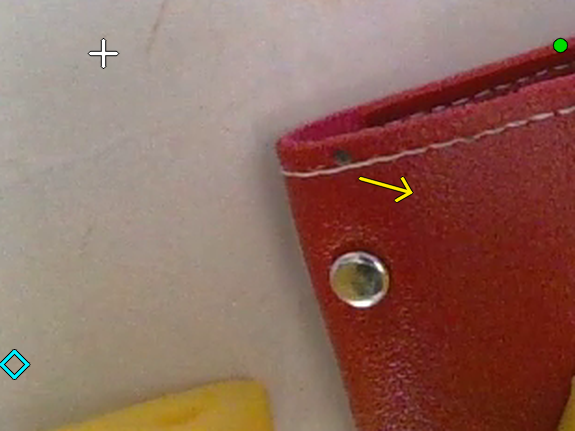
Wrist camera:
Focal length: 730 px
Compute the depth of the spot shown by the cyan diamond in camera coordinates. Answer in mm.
87 mm
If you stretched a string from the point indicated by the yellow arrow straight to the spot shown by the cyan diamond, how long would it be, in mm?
47 mm
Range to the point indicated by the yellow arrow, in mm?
78 mm
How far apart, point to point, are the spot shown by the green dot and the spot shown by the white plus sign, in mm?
55 mm
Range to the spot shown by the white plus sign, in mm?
80 mm
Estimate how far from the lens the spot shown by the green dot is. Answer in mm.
89 mm
